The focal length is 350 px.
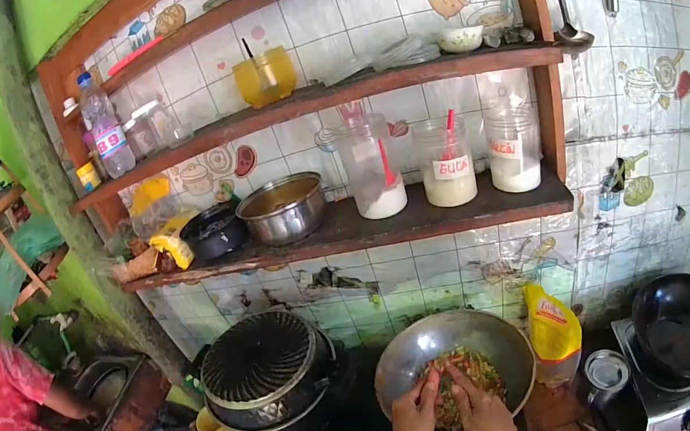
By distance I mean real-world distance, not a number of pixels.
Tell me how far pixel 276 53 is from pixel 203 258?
0.41 m

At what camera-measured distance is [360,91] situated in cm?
46.2

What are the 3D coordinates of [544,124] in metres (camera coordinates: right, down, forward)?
(0.356, -0.175, 0.548)

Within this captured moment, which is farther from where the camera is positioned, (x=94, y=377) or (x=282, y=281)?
(x=94, y=377)

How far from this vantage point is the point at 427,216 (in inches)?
22.68

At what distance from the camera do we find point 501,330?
65.8cm

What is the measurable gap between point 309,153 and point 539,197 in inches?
17.09

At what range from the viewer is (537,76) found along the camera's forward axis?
52.0 centimetres

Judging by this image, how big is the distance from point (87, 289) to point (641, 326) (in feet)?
5.27

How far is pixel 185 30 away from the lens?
506 mm

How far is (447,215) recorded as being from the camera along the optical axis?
557 millimetres

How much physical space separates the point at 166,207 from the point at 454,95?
690 millimetres

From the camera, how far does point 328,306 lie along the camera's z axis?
899 mm

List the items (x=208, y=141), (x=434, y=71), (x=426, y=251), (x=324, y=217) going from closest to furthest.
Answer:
(x=434, y=71)
(x=208, y=141)
(x=324, y=217)
(x=426, y=251)

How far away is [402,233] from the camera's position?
559mm

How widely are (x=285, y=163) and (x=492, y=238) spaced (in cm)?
46.6

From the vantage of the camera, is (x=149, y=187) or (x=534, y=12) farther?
(x=149, y=187)

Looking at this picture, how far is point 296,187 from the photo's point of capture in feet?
2.29

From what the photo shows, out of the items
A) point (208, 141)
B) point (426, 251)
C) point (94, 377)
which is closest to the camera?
point (208, 141)

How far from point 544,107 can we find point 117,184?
0.84 m

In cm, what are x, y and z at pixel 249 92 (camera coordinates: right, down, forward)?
(-16.0, -20.7, 54.6)

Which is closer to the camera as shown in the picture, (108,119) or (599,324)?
(108,119)

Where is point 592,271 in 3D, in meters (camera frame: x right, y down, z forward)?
(0.628, 0.126, 0.722)
